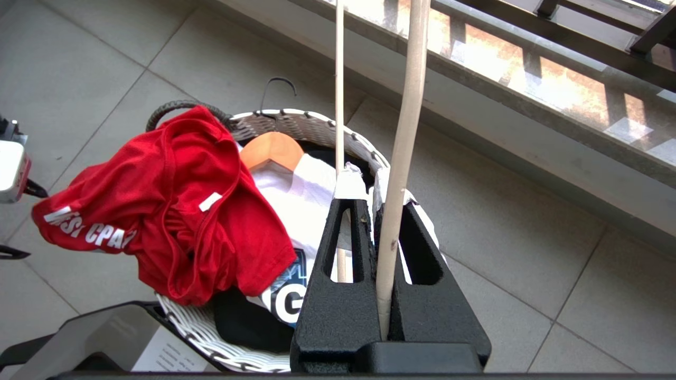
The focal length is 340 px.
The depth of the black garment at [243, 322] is 45.3 cm.
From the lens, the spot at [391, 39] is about 57.9 cm away.
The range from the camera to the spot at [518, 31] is 52.8 cm.
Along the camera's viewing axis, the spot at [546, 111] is 50.3 cm out.
